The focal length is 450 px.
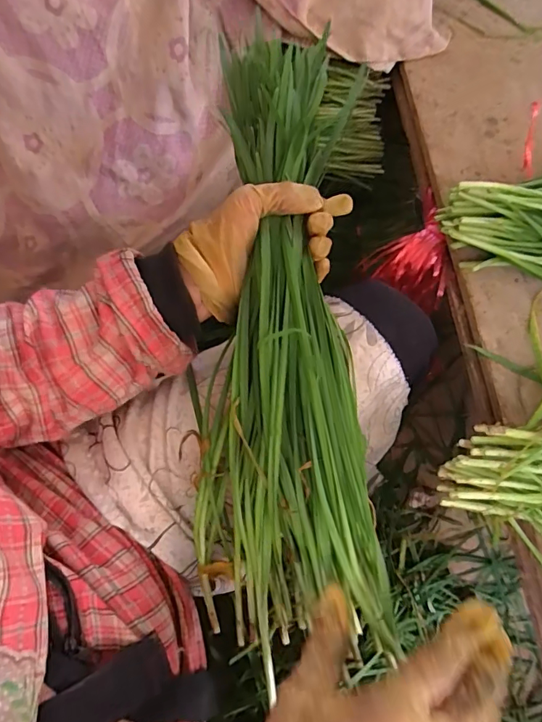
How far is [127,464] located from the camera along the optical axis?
1.120 feet

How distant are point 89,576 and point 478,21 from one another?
772 millimetres

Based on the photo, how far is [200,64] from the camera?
53.4cm

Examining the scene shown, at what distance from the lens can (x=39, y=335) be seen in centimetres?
30.4

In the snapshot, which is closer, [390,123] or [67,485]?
[67,485]

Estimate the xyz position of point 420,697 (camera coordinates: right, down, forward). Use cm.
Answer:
(7.1, 15.9, 21.4)

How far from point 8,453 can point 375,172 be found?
1.936 feet

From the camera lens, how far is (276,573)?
325 millimetres

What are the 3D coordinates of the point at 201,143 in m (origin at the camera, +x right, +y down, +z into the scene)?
(-0.089, -0.277, 0.578)

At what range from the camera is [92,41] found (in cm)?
48.7

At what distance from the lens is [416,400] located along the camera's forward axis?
78.7 centimetres

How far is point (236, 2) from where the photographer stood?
0.50 metres

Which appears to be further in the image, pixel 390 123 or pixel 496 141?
pixel 390 123

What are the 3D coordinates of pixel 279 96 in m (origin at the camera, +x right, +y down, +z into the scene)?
(0.006, -0.199, 0.340)

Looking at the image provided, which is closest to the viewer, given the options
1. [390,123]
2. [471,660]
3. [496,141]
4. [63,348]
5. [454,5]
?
[471,660]

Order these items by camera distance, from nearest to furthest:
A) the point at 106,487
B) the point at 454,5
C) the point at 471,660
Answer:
1. the point at 471,660
2. the point at 106,487
3. the point at 454,5

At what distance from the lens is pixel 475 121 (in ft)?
1.68

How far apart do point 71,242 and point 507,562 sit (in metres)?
0.78

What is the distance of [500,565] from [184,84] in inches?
30.39

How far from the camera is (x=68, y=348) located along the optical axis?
30.7cm

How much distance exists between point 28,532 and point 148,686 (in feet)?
0.40

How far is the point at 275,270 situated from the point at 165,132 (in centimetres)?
33.2

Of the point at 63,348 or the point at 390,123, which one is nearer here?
the point at 63,348
